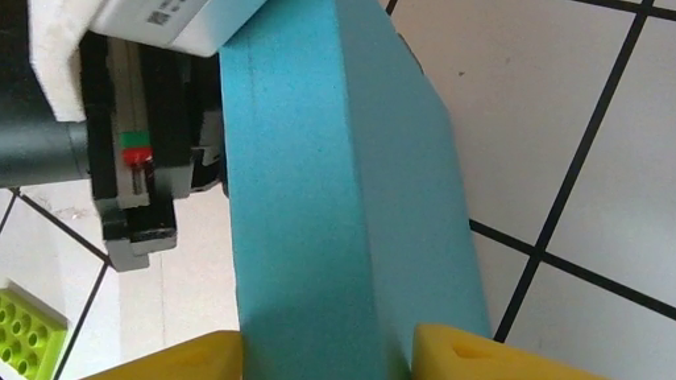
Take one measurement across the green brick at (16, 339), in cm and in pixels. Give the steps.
True size ≈ 3.5 cm
Endpoints: (2, 361), (37, 308)
Apparent size = sqrt((37 - 2)^2 + (361 - 308)^2) = 64 px
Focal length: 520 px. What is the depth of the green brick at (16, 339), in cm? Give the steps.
Distance from the camera = focal length * true size / apparent size = 520 * 3.5 / 64 = 28.4 cm
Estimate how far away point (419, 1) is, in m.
0.237
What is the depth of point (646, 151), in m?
0.185
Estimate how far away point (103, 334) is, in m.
0.282
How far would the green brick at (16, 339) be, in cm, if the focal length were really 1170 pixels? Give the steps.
Distance from the camera = focal length * true size / apparent size = 1170 * 3.5 / 64 = 64.0 cm
